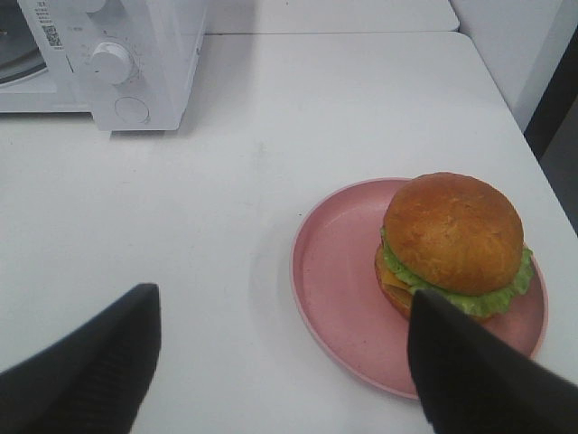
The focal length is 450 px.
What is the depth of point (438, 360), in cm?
10.3
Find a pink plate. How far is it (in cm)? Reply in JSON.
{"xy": [346, 311], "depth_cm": 37.6}
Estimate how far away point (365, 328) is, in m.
0.365
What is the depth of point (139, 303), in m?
0.101
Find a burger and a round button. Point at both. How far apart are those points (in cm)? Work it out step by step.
Burger: pixel (452, 234), depth ≈ 32.0 cm
Round button: pixel (111, 59), depth ≈ 42.9 cm
Difference across the image ≈ 32.4 cm
Depth difference = 42.9 − 32.0 = 10.9 cm
Distance = √(difference across the image² + depth difference²) = √(32.4² + 10.9²) = 34.2 cm
